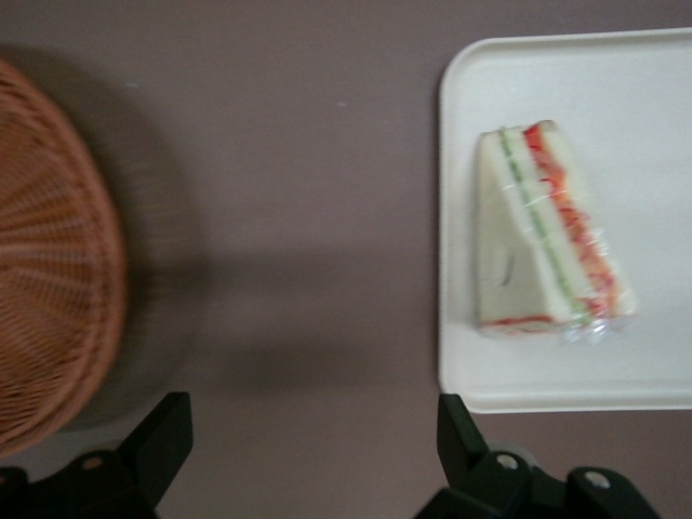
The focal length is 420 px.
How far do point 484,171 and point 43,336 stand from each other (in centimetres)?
34.8

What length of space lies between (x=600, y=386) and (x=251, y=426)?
28.0 centimetres

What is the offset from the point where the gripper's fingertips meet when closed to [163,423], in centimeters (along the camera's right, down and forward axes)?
(-4.4, -0.4, -3.7)

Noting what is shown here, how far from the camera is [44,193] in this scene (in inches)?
11.53

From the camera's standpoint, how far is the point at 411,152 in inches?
11.76

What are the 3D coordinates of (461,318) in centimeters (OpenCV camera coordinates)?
(8.5, 4.0, 31.7)

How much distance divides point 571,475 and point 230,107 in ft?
0.947

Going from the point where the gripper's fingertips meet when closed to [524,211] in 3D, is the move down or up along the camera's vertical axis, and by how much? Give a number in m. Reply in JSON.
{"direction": "up", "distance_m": 0.084}

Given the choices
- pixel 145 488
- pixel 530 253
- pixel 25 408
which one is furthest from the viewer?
pixel 25 408

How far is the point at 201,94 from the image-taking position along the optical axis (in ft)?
0.964

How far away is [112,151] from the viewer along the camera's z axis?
30.2 centimetres

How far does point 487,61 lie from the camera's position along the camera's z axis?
0.283 meters

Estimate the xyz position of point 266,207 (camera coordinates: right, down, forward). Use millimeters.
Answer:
(-61, -43, 308)

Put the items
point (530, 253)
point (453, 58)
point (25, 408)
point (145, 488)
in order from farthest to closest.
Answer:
point (25, 408) → point (453, 58) → point (530, 253) → point (145, 488)

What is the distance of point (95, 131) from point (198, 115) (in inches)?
2.98

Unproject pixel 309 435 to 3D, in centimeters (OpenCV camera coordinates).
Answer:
(-3.2, 14.0, 34.4)

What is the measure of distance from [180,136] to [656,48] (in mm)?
331

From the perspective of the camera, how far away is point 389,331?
0.325 meters

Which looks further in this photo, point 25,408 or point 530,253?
point 25,408

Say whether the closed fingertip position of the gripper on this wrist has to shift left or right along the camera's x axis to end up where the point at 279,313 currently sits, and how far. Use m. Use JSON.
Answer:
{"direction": "left", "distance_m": 0.041}

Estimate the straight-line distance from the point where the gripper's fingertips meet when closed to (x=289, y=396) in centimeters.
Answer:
18.5

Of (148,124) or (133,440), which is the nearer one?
(133,440)

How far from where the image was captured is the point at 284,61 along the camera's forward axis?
289 millimetres

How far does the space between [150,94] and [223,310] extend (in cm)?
16.4

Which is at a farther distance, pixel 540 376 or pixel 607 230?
pixel 540 376

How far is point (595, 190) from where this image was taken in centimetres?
29.7

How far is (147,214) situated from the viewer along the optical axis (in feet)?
1.016
